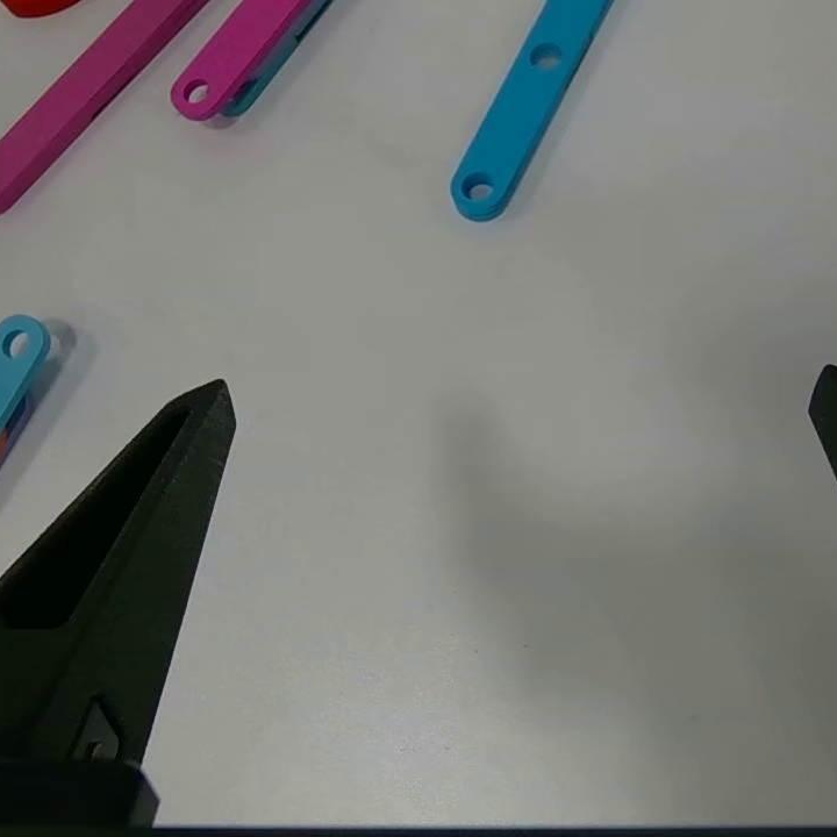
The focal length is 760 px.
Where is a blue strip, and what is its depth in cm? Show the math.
Pixel: (513, 129)
Opposite edges: (499, 88), (552, 116)
Size in pixels = √((552 - 499)² + (116 - 88)²) = 60 px
Physical size ≈ 1.9 cm
Depth = focal length × physical size / size in pixels = 760 × 1.9 / 60 = 24.1 cm
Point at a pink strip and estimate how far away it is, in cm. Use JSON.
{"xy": [73, 117], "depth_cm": 26.7}
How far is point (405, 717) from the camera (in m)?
0.20
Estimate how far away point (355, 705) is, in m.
0.21
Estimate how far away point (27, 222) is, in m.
0.27
